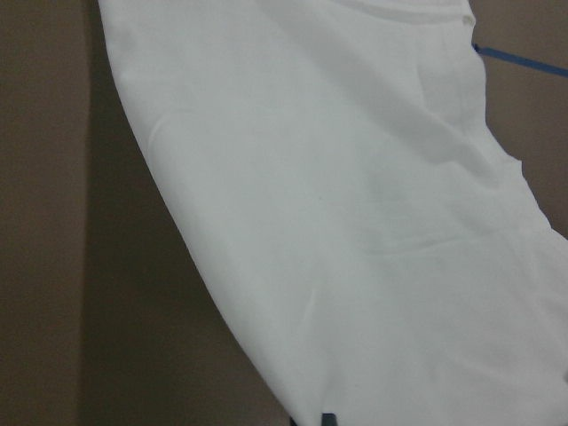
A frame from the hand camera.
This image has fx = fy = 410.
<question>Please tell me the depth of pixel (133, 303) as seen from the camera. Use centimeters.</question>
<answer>Roughly 25.4 centimeters</answer>
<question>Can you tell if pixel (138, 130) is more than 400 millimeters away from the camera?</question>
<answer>No</answer>
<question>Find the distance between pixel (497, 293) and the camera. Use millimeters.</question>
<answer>Roughly 335 millimeters</answer>
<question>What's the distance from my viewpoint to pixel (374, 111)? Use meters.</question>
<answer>Roughly 0.337 meters</answer>
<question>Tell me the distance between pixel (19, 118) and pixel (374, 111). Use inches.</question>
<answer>Roughly 9.9 inches</answer>
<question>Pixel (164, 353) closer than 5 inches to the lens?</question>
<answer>No</answer>
